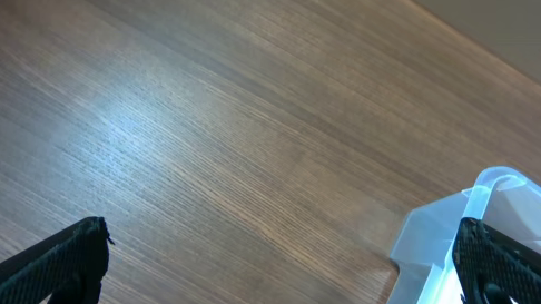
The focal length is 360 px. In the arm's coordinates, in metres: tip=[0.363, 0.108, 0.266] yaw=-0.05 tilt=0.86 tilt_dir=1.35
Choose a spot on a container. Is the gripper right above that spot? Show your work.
Container: pixel (503, 200)
Going straight down, the gripper lands at: (224, 247)
Gap right in the image ~ 0.228 m
Gap up in the image ~ 0.038 m
Image right, in the arm's axes = (cos(yaw), sin(yaw)) = (cos(-0.05), sin(-0.05)) = (0.999, -0.050)
Image up, in the arm's axes = (-sin(yaw), cos(yaw)) = (0.050, 0.999)
Move = gap right * image right + gap up * image up = 0.228 * (0.999, -0.050) + 0.038 * (0.050, 0.999) = (0.230, 0.027) m
Target = tip + move = (0.363, 0.108) + (0.230, 0.027) = (0.593, 0.135) m
Distance to move = sqrt(0.230**2 + 0.027**2) = 0.232 m
Lined up (within 0.02 m)? 0.232 >= 0.02, so no
